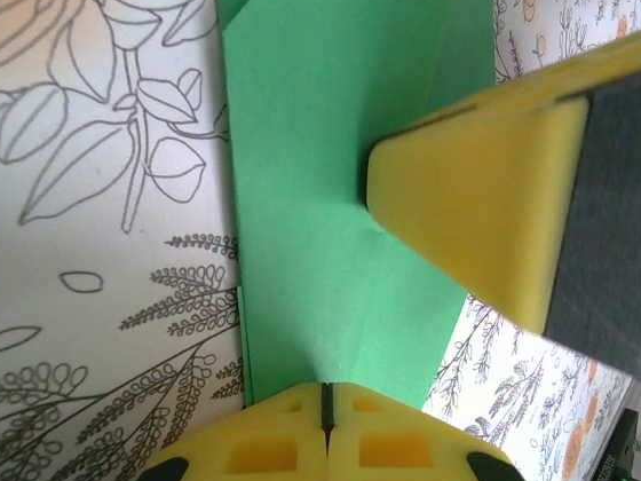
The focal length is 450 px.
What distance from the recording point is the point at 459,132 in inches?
2.73

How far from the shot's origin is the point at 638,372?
66 millimetres

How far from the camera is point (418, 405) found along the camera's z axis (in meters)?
0.127

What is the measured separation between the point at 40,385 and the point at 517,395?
0.189m

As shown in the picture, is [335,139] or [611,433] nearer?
[335,139]

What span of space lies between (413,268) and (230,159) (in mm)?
61

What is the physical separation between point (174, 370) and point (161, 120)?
0.127 ft

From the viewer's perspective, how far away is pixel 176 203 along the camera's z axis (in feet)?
0.222

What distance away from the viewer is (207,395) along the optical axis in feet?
0.250

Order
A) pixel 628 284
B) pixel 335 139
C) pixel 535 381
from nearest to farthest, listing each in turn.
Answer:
pixel 628 284 < pixel 335 139 < pixel 535 381

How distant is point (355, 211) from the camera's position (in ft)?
0.304

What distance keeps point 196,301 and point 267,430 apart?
0.023 metres

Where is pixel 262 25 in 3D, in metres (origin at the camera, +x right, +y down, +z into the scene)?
(-0.009, -0.035, 0.072)

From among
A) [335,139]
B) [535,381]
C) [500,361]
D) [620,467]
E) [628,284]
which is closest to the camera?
[628,284]

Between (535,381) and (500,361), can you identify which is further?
(535,381)

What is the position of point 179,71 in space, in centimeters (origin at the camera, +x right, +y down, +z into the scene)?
(-2.1, -2.5, 6.5)

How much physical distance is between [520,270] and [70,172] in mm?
64

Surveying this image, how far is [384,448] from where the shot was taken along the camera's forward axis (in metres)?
0.070

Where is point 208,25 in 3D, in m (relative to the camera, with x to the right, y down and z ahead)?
(-0.017, -0.033, 0.067)

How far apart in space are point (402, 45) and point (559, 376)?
0.690ft

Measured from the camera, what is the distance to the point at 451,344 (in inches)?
5.51

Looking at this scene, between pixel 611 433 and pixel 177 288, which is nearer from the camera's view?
pixel 177 288

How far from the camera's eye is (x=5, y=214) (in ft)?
0.171
